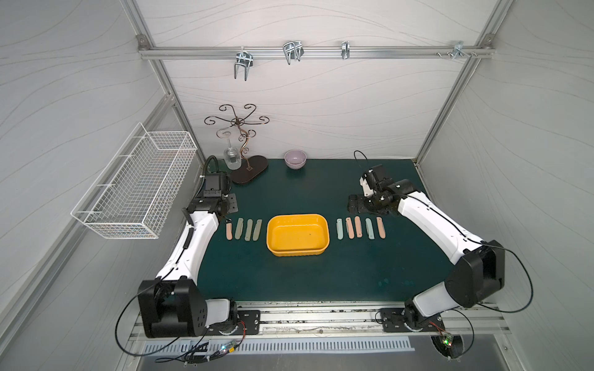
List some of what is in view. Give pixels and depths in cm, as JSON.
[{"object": "pink folding knife", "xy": [359, 228], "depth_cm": 97.3}, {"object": "mint folding knife", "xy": [370, 232], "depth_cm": 96.5}, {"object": "pink folding knife inner", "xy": [350, 229], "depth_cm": 96.9}, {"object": "yellow plastic storage box", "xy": [288, 235], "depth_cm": 96.0}, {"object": "clear wine glass", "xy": [233, 159], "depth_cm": 94.6}, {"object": "bronze scroll cup stand", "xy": [253, 168], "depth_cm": 118.1}]
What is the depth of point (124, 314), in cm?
38.4
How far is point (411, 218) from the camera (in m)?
0.56
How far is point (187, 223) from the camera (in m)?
0.53
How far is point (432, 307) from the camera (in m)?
0.60
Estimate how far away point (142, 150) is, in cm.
75.6
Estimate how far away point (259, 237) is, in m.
0.95
